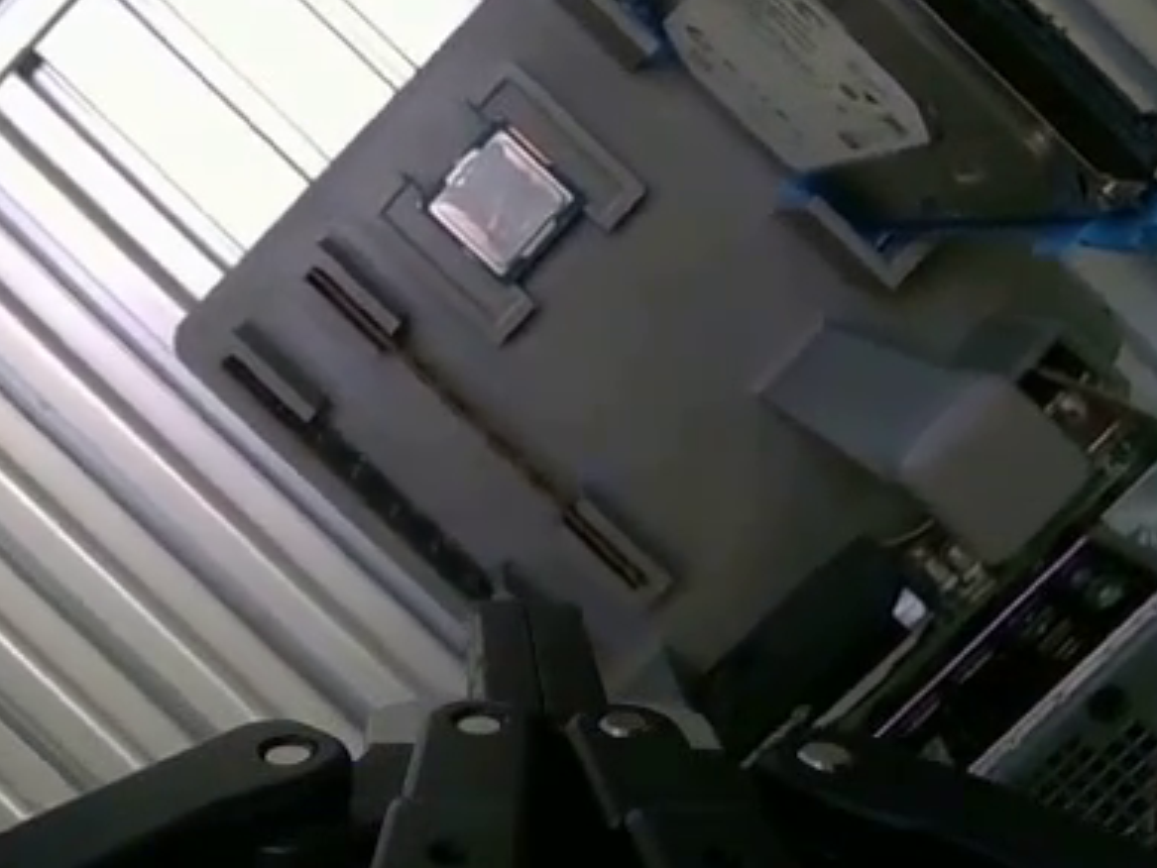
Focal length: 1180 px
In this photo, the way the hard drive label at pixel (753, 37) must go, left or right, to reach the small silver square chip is left.
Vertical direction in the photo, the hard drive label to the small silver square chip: down.
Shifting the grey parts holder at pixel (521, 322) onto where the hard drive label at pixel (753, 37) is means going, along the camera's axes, 49 millimeters right, 70 millimeters up and 80 millimeters back.
